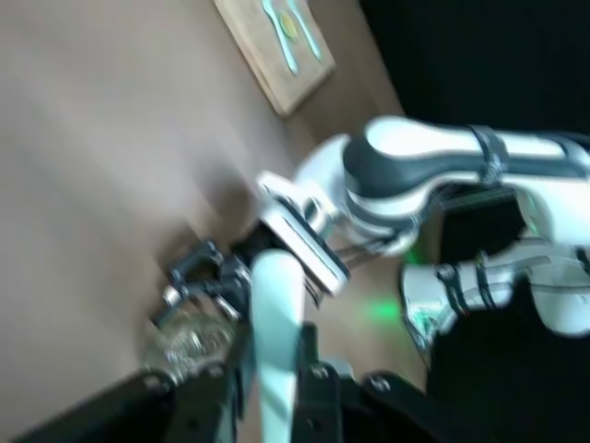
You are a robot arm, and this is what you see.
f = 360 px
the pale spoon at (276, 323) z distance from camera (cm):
14.0
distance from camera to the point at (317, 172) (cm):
45.5
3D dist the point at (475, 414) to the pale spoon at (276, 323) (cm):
89.1
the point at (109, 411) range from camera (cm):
9.0
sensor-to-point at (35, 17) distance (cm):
34.4
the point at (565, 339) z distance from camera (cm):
83.2
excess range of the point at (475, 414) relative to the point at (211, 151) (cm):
32.7
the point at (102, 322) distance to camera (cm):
33.3
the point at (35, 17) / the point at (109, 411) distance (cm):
41.0
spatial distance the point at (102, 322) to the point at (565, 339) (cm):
97.0
